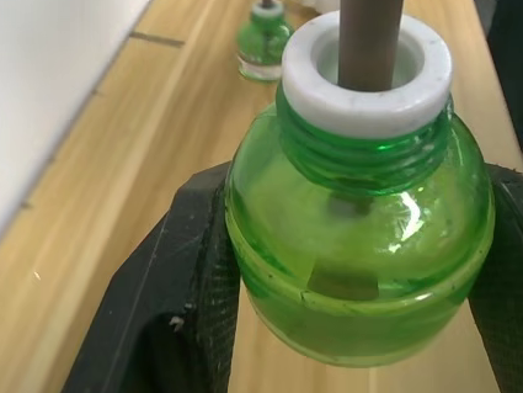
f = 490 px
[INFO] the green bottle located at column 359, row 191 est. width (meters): 0.039
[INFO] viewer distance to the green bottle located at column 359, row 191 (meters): 0.063
